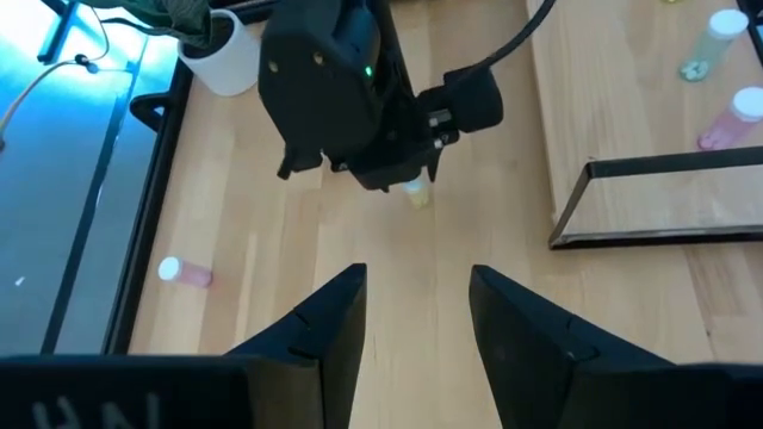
Query: On which side of the small bottle located at (727,25) do the gripper's jaws appear in the photo, left or right?
Result: Left
Query: What lateral direction should the gripper take to approach the pink bottle located at (181,272)?
Result: Left
Query: In image coordinates, must the pink bottle located at (181,272) move up or down to reach the small bottle located at (727,25)?
Result: Up
